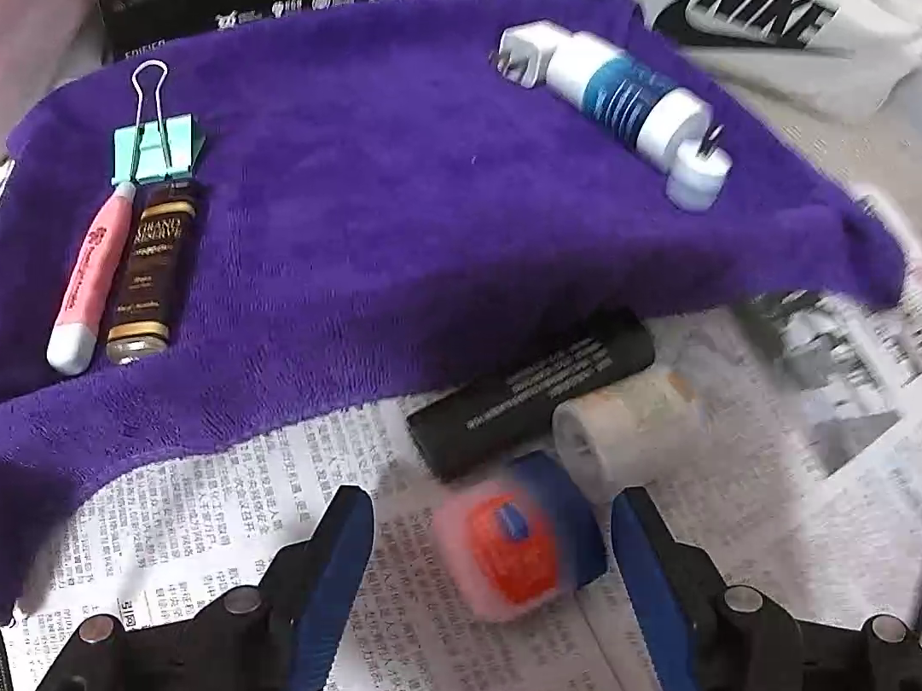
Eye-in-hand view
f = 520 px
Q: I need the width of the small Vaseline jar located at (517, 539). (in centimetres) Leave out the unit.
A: 3.6
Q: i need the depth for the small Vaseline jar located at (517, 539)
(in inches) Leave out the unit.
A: 4.3
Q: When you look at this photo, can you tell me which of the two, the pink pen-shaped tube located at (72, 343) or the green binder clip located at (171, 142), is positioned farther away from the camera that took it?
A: green binder clip
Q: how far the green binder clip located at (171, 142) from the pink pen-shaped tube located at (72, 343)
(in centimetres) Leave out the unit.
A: 10.1
